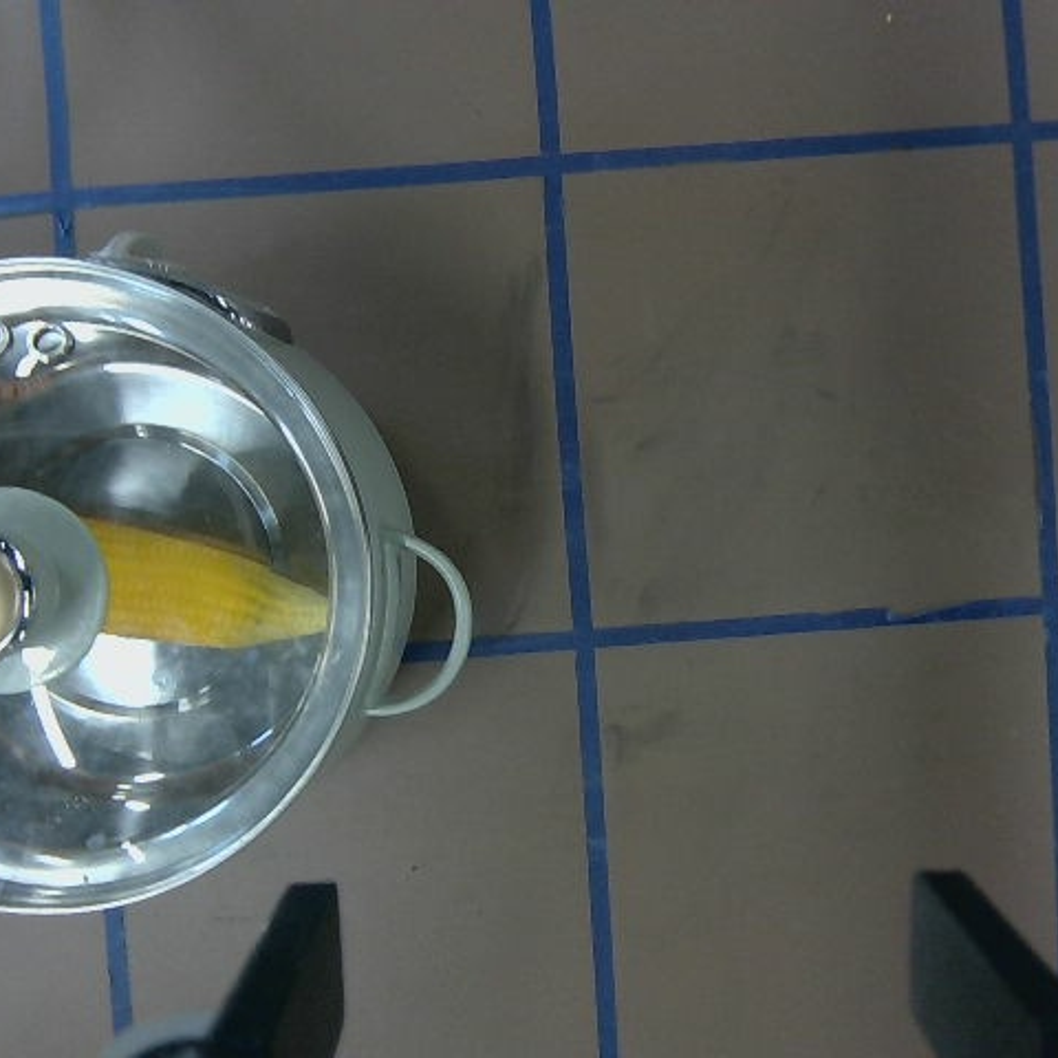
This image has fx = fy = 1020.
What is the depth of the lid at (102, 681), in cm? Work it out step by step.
Physical span: about 23.0 cm
Edges: (102, 263), (102, 907)
Apparent span = 907 - 263 = 644 px
Distance from the camera = focal length * physical span / apparent span = 1020 * 23.0 / 644 = 36.4 cm
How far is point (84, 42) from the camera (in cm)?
49.6
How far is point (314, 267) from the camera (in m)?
0.499
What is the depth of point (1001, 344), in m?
0.502
